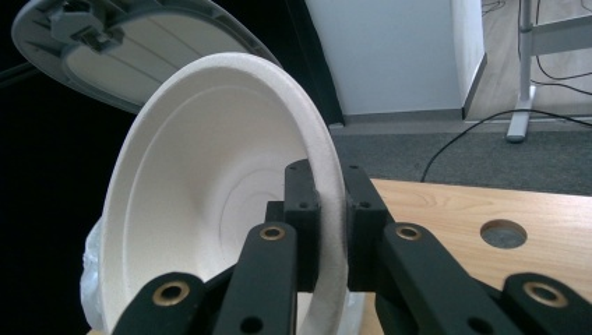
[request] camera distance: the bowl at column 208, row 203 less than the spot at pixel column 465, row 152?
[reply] yep
